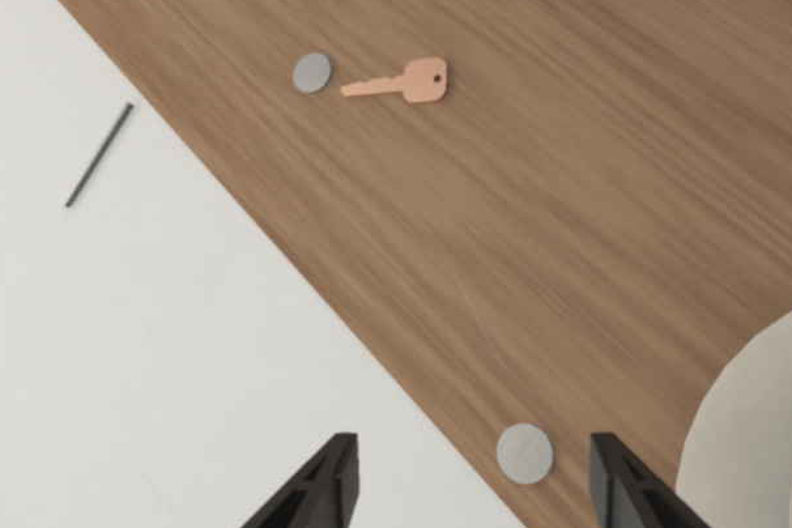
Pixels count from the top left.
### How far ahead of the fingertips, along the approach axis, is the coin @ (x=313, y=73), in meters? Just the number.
0.193

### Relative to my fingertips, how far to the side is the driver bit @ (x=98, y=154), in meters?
0.208 to the left

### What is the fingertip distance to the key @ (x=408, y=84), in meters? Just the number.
0.198

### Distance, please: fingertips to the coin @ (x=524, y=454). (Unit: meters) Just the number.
0.117

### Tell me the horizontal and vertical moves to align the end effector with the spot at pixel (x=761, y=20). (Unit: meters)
0.116 to the right, 0.114 up

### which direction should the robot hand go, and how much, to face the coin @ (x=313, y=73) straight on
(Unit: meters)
0.080 to the left, 0.097 up

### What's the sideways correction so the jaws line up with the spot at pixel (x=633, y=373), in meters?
0.062 to the right

